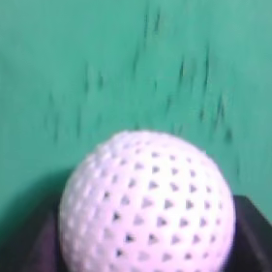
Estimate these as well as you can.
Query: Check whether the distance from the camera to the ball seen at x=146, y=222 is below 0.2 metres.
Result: Yes.
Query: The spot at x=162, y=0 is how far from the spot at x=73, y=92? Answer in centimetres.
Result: Approximately 3.8 centimetres.
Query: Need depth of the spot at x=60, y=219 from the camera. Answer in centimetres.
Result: Approximately 10.2 centimetres.
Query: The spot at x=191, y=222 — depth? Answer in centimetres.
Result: Approximately 10.1 centimetres.
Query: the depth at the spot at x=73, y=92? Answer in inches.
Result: Approximately 5.6 inches.
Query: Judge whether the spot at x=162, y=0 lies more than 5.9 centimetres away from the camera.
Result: Yes.
